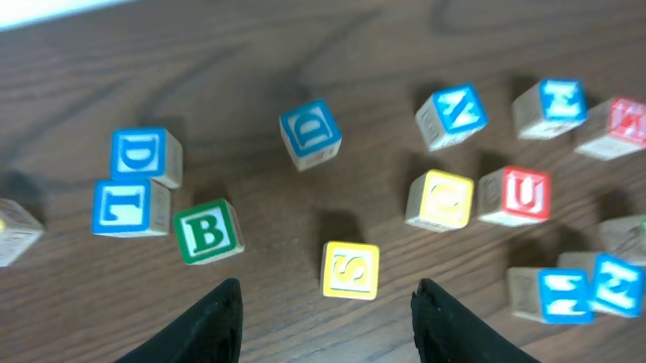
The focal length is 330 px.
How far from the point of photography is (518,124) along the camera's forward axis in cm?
24.4

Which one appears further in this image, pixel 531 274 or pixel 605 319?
pixel 605 319

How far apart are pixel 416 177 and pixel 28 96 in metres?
0.272

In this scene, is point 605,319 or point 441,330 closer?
point 441,330

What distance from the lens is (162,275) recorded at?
202 millimetres

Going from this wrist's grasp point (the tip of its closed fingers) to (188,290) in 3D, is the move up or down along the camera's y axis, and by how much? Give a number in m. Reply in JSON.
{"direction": "down", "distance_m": 0.034}

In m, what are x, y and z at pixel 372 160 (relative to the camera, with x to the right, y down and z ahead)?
(0.034, -0.015, 0.232)

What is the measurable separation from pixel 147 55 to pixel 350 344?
243mm

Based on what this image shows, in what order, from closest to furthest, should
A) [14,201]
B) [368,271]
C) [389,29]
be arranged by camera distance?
[368,271] → [14,201] → [389,29]

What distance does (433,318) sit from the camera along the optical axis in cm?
7.9

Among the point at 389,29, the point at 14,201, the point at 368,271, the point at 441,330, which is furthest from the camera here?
the point at 389,29

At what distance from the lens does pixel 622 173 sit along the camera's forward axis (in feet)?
0.810

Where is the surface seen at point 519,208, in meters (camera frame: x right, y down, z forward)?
(0.119, 0.016, 0.200)

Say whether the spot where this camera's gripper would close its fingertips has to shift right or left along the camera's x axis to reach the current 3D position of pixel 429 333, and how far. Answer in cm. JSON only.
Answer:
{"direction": "right", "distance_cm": 2.7}

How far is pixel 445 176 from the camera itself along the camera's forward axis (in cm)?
20.0

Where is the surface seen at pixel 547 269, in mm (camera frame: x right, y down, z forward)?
(132, 52, 193)

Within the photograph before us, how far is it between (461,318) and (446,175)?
14.2 cm

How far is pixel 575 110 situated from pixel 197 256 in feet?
0.850

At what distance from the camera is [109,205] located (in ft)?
0.592

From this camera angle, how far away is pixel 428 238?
0.730 feet

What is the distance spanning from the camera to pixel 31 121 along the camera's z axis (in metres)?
0.218

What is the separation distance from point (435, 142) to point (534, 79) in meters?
0.114

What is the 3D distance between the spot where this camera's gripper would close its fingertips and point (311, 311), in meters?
0.120

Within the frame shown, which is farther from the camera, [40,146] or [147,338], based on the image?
[40,146]

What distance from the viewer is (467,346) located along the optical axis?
6.2 cm

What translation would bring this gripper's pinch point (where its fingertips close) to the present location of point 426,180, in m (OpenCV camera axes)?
(0.062, -0.034, 0.104)

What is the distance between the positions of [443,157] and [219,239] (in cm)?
16.2
